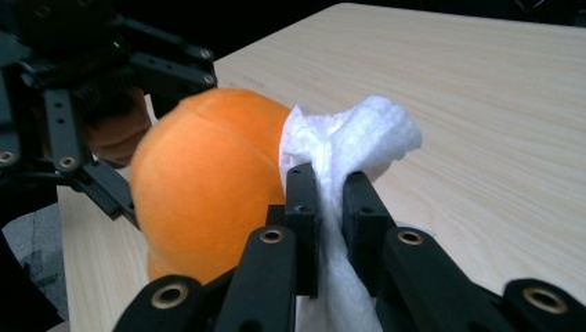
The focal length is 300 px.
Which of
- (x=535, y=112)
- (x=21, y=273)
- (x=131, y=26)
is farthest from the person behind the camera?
(x=21, y=273)

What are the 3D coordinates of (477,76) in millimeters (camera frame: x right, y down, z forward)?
(207, -100, 334)

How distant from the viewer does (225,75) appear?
0.494m

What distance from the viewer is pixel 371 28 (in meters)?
0.504

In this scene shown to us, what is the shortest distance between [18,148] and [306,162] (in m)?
0.123

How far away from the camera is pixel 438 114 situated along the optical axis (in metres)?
0.301

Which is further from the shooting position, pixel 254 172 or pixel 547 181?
pixel 547 181

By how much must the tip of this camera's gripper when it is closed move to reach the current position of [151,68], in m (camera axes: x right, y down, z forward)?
(-0.086, -0.060, 0.052)

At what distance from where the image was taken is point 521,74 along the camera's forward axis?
12.62 inches

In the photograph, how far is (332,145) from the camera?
9.8 cm

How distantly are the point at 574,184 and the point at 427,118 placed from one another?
125 millimetres

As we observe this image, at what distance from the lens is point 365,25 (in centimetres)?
51.6

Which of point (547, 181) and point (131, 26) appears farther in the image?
point (547, 181)

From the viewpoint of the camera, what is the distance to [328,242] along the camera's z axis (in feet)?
0.279

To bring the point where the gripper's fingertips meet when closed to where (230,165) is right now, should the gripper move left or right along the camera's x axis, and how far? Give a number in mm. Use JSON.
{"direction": "left", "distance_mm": 29}

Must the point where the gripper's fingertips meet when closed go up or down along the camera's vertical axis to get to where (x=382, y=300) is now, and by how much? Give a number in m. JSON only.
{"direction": "down", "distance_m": 0.025}

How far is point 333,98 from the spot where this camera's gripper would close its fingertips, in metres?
0.272

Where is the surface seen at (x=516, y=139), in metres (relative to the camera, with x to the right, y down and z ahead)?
(0.191, -0.023, 0.254)

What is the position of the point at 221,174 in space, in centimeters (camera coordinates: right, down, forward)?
(-2.3, 0.3, 9.9)

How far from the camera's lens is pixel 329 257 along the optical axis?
8.3 cm

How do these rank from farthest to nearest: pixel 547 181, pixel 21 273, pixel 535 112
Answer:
pixel 21 273 → pixel 535 112 → pixel 547 181

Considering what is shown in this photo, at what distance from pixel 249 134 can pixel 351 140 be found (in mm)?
37

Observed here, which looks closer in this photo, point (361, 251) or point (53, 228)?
point (361, 251)

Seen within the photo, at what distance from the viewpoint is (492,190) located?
0.731 feet

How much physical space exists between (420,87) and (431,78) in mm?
24

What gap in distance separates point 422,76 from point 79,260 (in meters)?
0.405

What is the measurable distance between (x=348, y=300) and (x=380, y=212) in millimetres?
24
